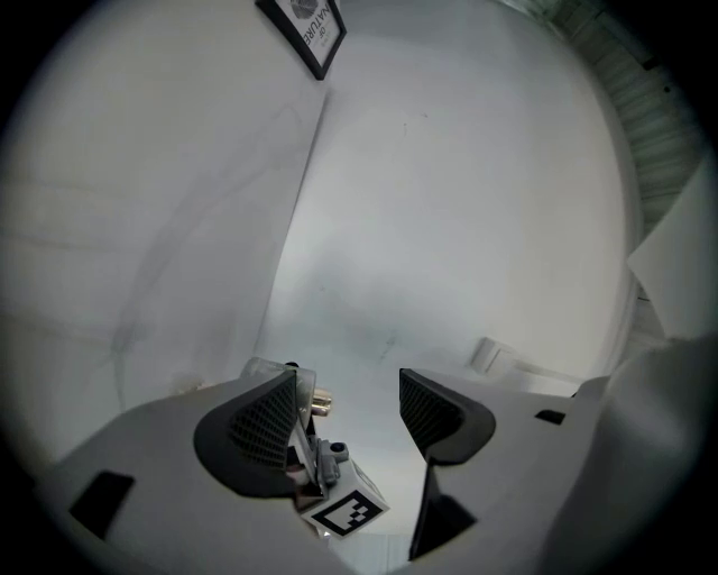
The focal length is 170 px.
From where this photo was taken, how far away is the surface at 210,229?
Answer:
Maybe 7.0 in.
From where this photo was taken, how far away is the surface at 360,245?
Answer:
Maybe 14.0 in.
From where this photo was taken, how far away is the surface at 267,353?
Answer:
Maybe 16.2 in.
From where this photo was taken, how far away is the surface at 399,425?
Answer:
Maybe 15.9 in.
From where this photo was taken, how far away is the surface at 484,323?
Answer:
Maybe 13.7 in.
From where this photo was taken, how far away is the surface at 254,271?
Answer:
Maybe 12.0 in.
